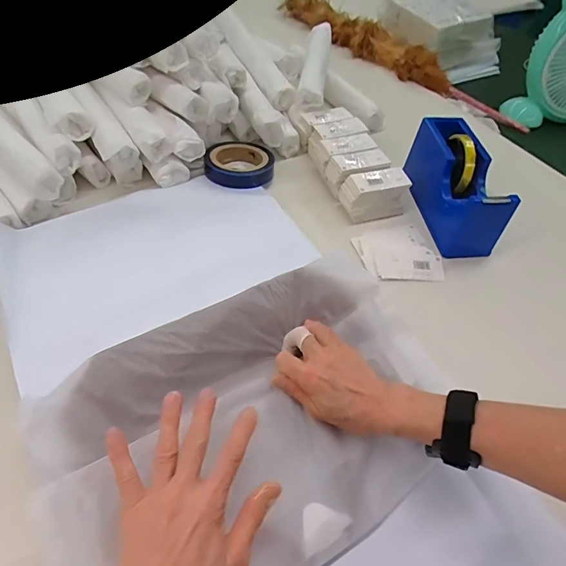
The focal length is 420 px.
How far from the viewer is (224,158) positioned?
0.706 m

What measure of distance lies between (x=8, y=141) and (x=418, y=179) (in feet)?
1.949

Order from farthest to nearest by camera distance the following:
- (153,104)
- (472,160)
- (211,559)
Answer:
(153,104) > (472,160) > (211,559)

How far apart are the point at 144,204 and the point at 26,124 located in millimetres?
208

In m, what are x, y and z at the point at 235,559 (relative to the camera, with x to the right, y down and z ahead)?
(-0.030, 0.176, 0.268)

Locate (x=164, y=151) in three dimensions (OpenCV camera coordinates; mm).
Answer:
(-170, -189, 607)

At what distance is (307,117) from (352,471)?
560 mm

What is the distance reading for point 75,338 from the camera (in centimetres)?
47.8

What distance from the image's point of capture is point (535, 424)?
0.304 metres

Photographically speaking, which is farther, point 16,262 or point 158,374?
point 16,262

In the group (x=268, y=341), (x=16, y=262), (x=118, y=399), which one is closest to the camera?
(x=118, y=399)

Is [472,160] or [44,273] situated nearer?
[44,273]

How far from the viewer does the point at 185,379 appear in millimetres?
408

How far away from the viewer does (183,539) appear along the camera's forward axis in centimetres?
26.3

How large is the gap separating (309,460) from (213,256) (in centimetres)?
29.8

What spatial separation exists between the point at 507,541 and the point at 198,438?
299 mm

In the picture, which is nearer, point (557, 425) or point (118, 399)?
point (557, 425)

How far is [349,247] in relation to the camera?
2.000 ft

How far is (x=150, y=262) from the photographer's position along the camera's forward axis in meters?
0.557

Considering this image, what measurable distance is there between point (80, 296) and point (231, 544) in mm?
351

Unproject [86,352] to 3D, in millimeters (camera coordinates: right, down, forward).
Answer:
(-221, 79, 474)

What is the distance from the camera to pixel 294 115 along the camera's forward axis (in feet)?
2.443

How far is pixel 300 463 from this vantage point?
1.235 ft
